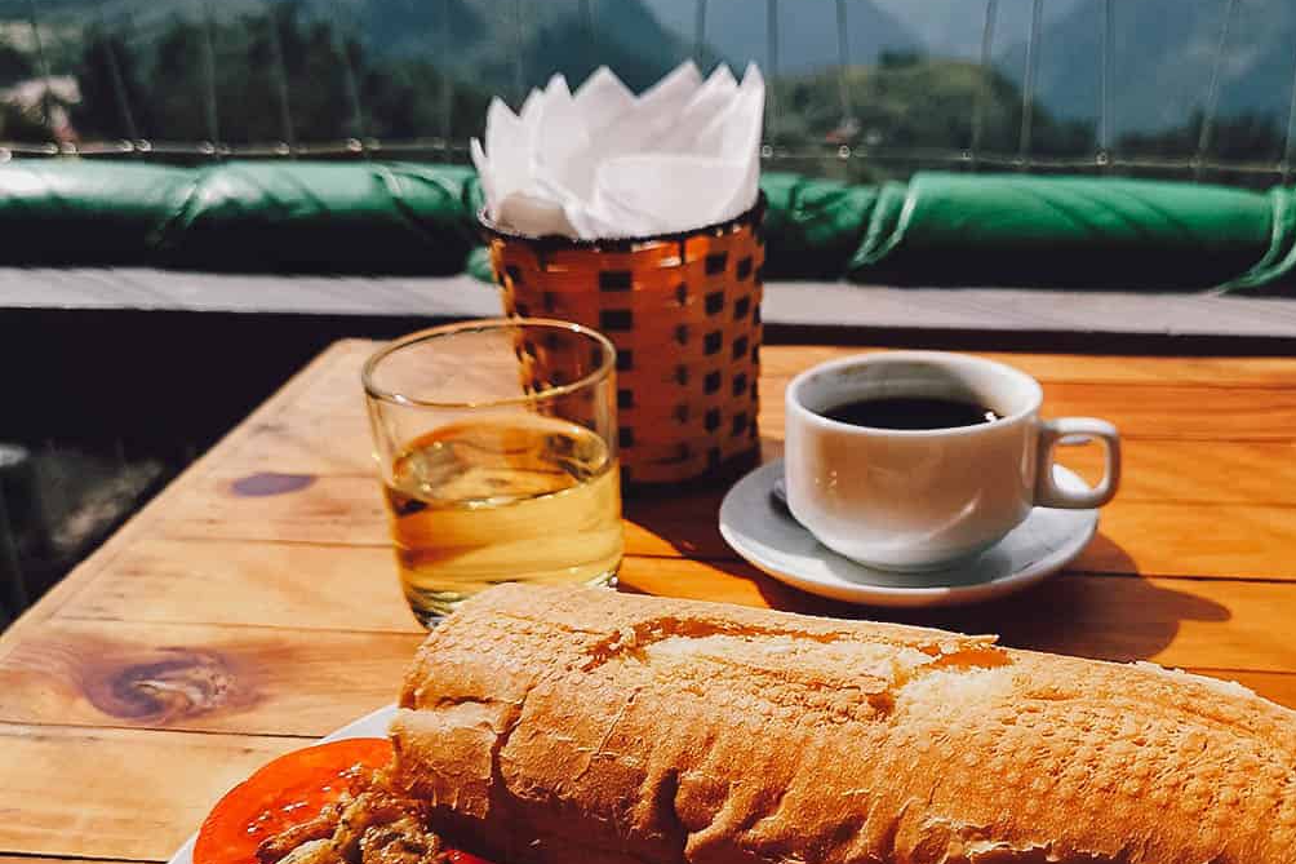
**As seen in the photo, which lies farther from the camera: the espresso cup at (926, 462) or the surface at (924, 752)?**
The espresso cup at (926, 462) is deeper.

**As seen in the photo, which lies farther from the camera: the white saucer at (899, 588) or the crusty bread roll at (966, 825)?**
The white saucer is deeper.

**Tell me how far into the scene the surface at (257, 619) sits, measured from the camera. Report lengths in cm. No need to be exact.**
67cm.

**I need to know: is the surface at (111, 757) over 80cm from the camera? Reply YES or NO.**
NO.

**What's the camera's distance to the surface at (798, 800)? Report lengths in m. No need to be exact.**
0.45m, roughly.

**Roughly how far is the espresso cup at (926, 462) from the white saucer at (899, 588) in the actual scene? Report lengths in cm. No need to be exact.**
Straight line: 4cm.

